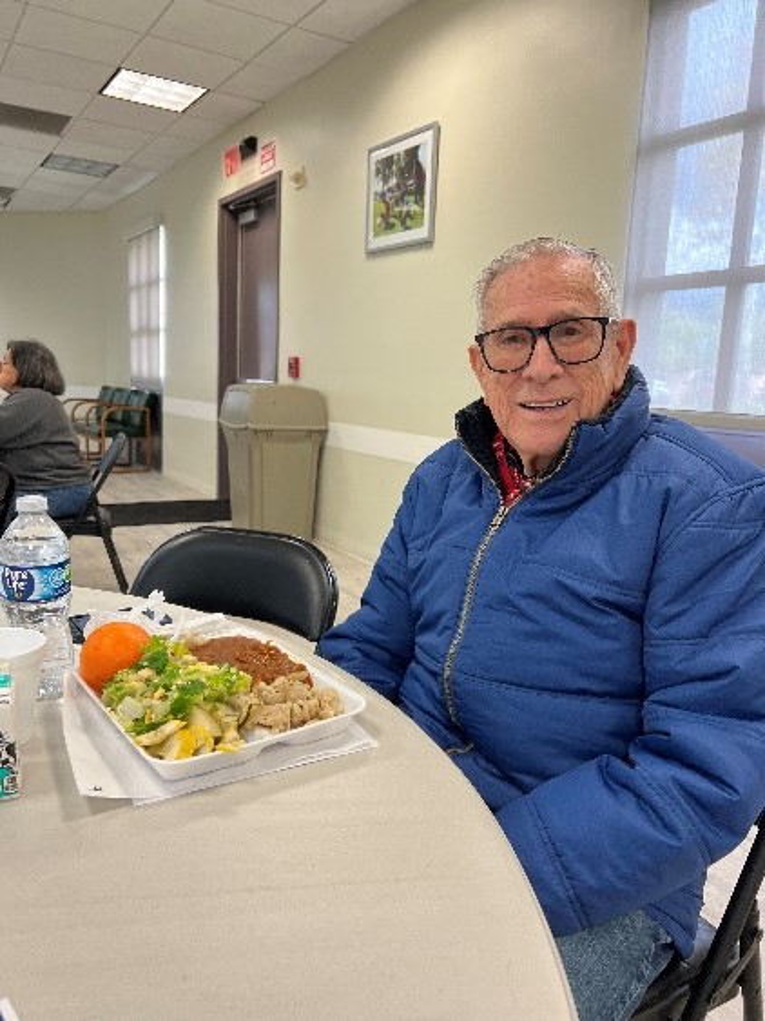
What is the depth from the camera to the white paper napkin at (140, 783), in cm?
75.9
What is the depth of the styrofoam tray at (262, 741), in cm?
77.3
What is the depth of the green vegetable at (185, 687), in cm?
79.0
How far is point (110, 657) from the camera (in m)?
0.879
